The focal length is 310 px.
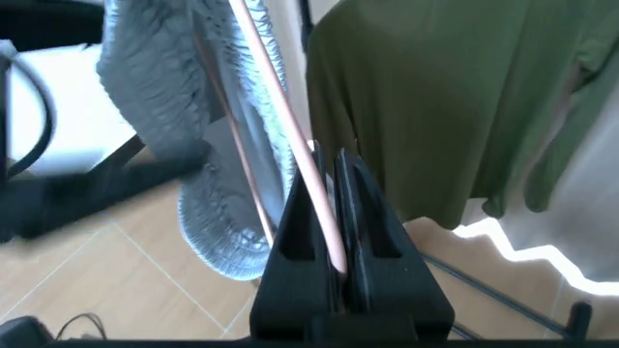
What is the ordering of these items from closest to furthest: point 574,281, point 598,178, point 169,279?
1. point 598,178
2. point 574,281
3. point 169,279

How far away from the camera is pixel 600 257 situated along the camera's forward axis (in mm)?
838

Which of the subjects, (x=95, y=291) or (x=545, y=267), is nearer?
(x=545, y=267)

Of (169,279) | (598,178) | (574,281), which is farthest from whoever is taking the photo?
(169,279)

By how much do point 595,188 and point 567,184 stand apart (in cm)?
4.8

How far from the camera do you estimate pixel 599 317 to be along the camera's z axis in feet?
2.83

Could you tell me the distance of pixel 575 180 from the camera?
27.14 inches

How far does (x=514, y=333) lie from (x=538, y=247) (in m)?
0.25

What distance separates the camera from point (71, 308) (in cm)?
126.6

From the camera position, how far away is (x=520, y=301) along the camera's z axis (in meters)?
0.91

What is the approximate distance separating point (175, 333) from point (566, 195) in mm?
1259

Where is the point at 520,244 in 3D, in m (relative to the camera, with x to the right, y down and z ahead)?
(0.647, 0.210, 0.958)

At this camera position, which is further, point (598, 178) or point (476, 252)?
point (476, 252)

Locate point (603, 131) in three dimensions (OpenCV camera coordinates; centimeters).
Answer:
(54.1, -8.0, 57.7)

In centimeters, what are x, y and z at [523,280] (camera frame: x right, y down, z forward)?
(63.8, 31.3, 93.1)

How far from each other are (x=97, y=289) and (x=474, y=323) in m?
1.40

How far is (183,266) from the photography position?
1.27 meters

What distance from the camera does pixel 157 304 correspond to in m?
1.20

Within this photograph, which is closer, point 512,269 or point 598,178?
point 598,178

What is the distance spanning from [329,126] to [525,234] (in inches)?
30.33

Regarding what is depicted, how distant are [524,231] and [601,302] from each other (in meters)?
0.27

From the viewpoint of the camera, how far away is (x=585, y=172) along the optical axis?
66.1cm

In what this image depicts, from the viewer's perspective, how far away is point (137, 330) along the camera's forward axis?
1159mm
